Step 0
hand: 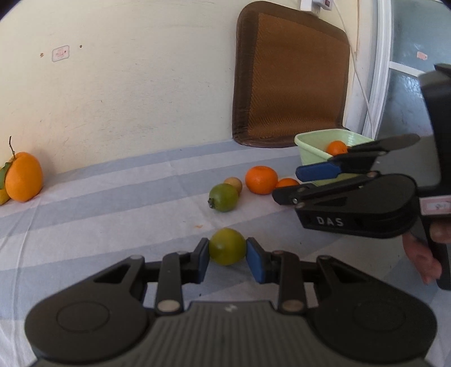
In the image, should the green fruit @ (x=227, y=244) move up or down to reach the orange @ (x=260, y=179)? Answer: up
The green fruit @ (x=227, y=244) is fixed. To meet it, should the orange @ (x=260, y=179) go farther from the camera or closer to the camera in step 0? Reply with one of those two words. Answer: closer
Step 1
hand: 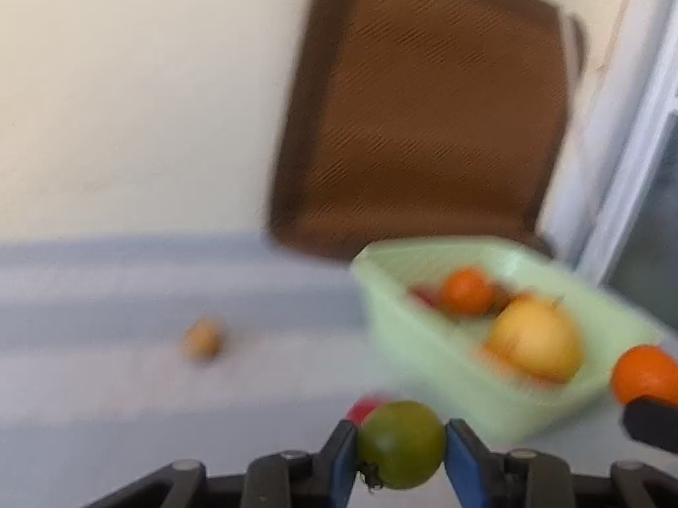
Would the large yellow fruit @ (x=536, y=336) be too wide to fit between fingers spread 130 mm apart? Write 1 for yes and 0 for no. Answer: 0
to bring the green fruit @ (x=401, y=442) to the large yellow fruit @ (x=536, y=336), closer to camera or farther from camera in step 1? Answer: farther
